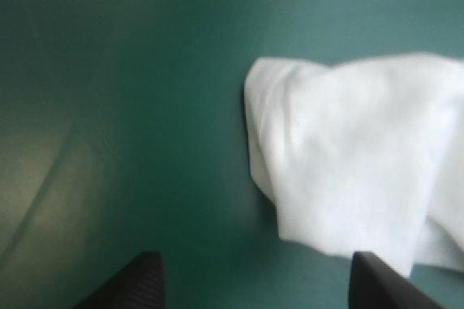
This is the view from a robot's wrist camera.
Prompt: Say the move that gets the fingers lined up with the white cloth at (386, 156). Use a full sentence.
Response: Move 5.7cm to the right and 1.7cm up to align with the white cloth at (386, 156).

Prompt: remaining gripper advance to the white cloth at (386, 156)? Tell me briefly.
Response: Estimated 6.8cm.

